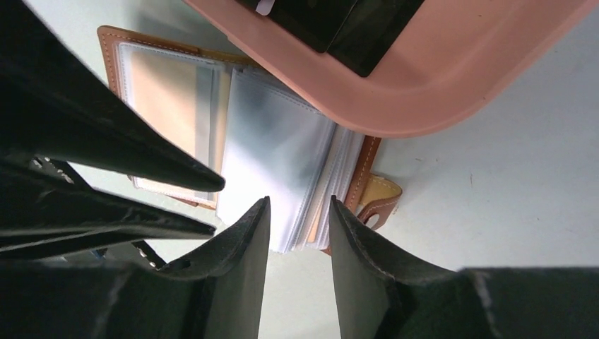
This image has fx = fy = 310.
I need to know which is nearer the camera, the spot at pixel (37, 104) or the spot at pixel (378, 312).
The spot at pixel (378, 312).
From where this photo was taken, how far away is the spot at pixel (29, 150) (centimeters)?
11.5 cm.
Give me the depth of the spot at pixel (340, 107). Give it in centimeters.
11.2 cm.
ok so the spot at pixel (42, 136) and the spot at pixel (400, 51), which one is further away from the camera in this shot
The spot at pixel (400, 51).
distance camera the spot at pixel (210, 87)
Give it in centimeters.
15.5 cm.
